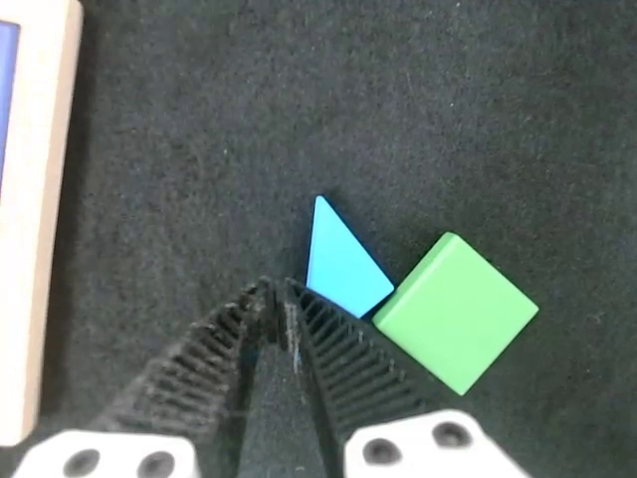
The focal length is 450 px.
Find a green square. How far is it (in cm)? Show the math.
Pixel: (456, 313)
Opposite edges: (409, 274), (499, 353)
Apparent size = √((499 − 409)² + (353 − 274)²) = 120 px
Actual size ≈ 3.6 cm
Depth = focal length × actual size / apparent size = 450 × 3.6 / 120 = 13.5 cm
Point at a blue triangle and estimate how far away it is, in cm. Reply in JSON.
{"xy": [343, 273], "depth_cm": 13.0}
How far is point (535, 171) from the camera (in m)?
0.138
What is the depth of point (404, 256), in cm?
13.9
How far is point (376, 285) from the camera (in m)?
0.131
